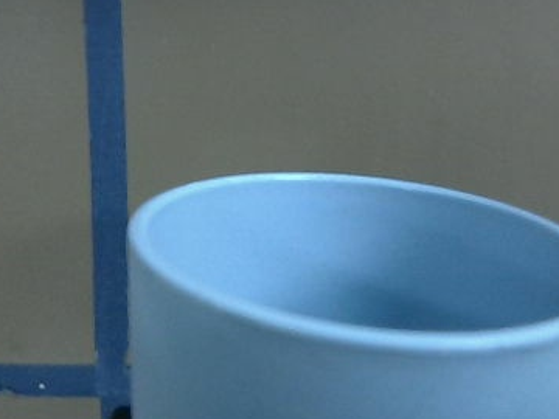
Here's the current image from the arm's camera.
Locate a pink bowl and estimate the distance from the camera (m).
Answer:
no pink bowl visible
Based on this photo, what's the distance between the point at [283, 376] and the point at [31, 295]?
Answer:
0.111 m
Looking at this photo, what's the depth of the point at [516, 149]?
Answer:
0.197 m
